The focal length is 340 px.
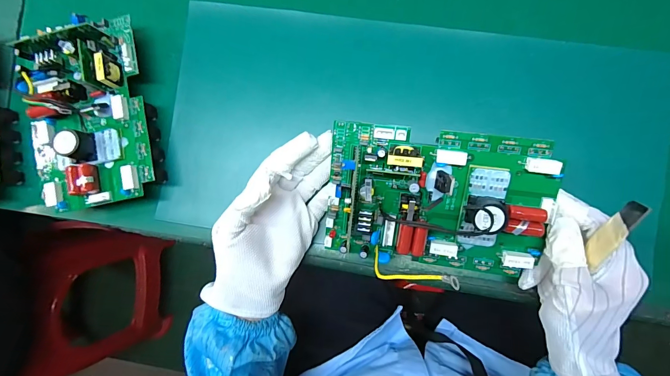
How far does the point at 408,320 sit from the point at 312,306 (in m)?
0.19

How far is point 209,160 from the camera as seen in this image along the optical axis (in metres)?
0.35

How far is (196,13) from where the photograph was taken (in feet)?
1.15

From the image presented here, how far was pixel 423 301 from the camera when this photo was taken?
0.56 metres

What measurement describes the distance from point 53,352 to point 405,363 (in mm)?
793

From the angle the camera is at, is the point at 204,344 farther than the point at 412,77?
No

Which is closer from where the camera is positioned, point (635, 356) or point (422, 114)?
point (422, 114)

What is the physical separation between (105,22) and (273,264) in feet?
0.95

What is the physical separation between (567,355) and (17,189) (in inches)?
21.25

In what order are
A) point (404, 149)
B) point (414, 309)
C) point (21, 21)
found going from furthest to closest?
point (414, 309) → point (21, 21) → point (404, 149)

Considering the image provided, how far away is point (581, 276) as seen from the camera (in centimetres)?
24.3

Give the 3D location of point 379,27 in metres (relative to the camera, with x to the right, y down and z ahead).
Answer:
(0.044, -0.162, 0.342)

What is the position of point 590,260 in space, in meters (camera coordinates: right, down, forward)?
(0.186, 0.053, 0.247)

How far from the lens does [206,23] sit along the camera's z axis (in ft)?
1.15

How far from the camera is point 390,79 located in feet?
1.13

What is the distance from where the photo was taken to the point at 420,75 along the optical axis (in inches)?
13.31

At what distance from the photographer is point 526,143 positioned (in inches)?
10.18

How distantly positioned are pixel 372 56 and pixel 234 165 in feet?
0.59

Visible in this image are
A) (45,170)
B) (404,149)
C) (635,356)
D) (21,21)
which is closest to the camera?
(404,149)

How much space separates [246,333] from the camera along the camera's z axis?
1.015 ft

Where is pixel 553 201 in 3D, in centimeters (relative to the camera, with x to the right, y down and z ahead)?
(16.8, 1.0, 26.2)

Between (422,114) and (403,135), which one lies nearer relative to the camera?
(403,135)

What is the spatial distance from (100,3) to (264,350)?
467mm
